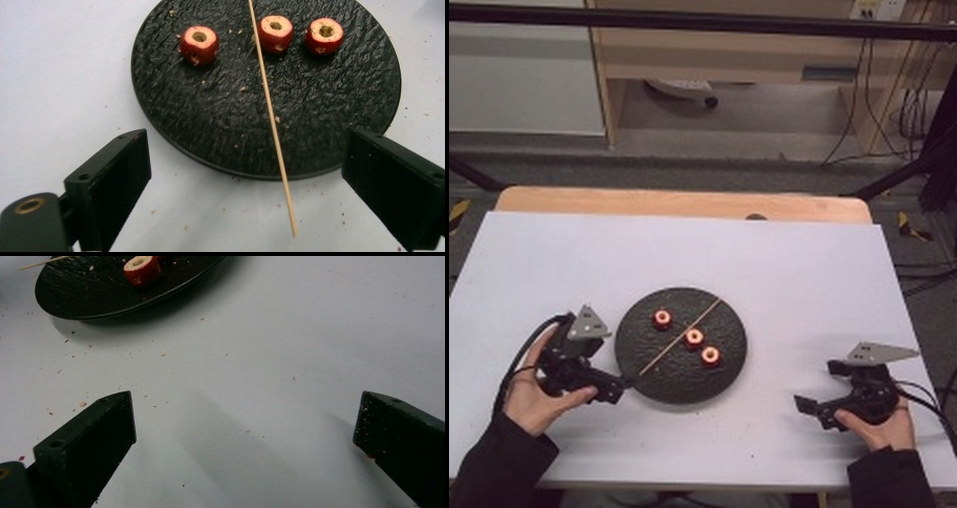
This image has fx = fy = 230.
Q: Could you figure out which of pixel (370, 136) and pixel (288, 239) is farther away?
A: Pixel (288, 239)
Q: Could you figure out which of pixel (111, 215) and the skewer at (272, 119) is farther away?
A: The skewer at (272, 119)
Q: Could you figure out which of pixel (162, 21) and the plate at (210, 126) is farther away?
A: Pixel (162, 21)
Q: How far off is pixel (10, 129) from whoever took this picture? [cm]
A: Around 17.5 centimeters
Q: Estimate how far from the lens pixel (418, 74) is. [cm]
A: Around 19.9 centimeters
